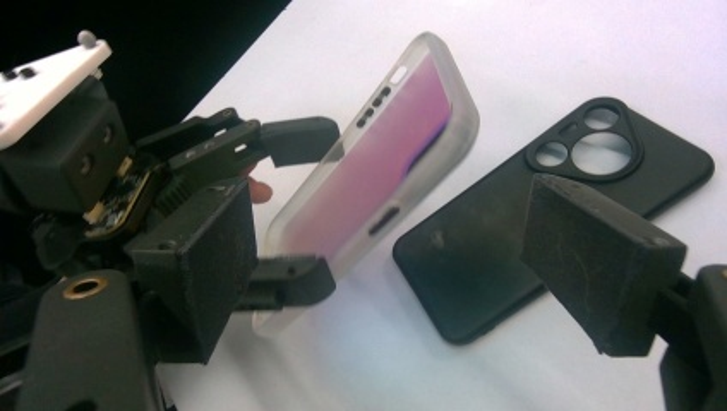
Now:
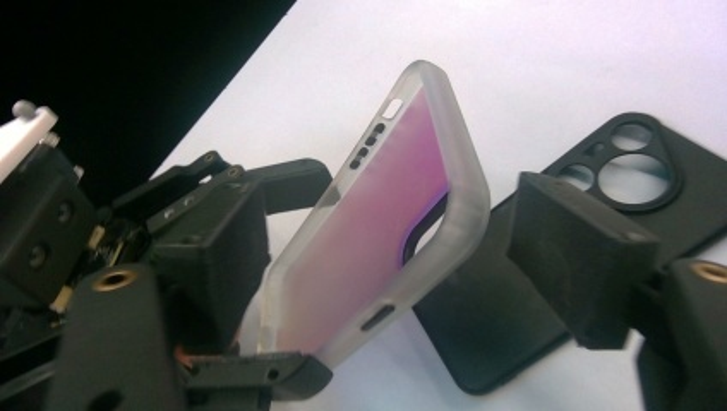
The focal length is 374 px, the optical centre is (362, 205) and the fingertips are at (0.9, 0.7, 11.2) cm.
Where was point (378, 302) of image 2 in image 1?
[385, 206]
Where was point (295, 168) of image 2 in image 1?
[308, 123]
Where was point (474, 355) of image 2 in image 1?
[456, 305]
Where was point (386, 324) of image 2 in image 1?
[391, 228]
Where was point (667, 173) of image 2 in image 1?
[630, 149]
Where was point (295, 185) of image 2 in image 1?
[306, 140]
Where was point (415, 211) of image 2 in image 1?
[418, 143]
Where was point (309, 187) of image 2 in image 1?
[319, 142]
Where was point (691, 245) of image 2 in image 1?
[650, 208]
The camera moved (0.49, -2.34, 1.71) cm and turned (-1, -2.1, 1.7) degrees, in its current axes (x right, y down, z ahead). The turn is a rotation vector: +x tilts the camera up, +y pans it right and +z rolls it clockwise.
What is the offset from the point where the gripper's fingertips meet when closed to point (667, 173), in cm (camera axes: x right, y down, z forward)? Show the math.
Match in image 1: (630, 149)
Lens distortion: small
Corrected for the turn = (630, 149) rotated by (1, 2.1, -1.7) degrees = (650, 132)
Disparity in y = 132 - 173 = -41 px
Pixels from centre = 132 - 205 = -73 px
Depth = (focal length · move down - pixels from centre · move ahead) / disparity = (374 · (-2.34) - (-73) · 1.71) / (-41) = (-875.16 - (-124.83)) / (-41) = -750.33 / (-41) = 18.3 cm
Right of the camera ≈ 15.1 cm
Down from the camera ≈ -1.6 cm
From the fingertips = (right, down, depth) - fingertips = (15.1, -1.6, 18.3) - (0.9, 0.7, 11.2) = (14.2, -2.3, 7.1) cm
Would closing now pinch that exact spot? no
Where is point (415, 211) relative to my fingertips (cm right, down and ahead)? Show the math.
Match in image 1: (418, 143)
Lens distortion: small
Corrected for the turn = (418, 143) rotated by (1, 2.1, -1.7) degrees = (430, 134)
Disparity in y = 134 - 211 = -77 px
Pixels from centre = 134 - 205 = -71 px
Depth = (focal length · move down - pixels from centre · move ahead) / disparity = (374 · (-2.34) - (-71) · 1.71) / (-77) = (-875.16 - (-121.41)) / (-77) = -753.75 / (-77) = 9.8 cm
Right of the camera = (x - centre x) · depth / focal length = (415 - 362) · 9.8 / 374 = 1.4 cm
Down from the camera = (y - centre y) · depth / focal length = (211 - 205) · 9.8 / 374 = 0.2 cm
From the fingertips = (right, down, depth) - fingertips = (1.4, 0.2, 9.8) - (0.9, 0.7, 11.2) = (0.5, -0.5, -1.4) cm
Would closing now pinch that exact spot? yes
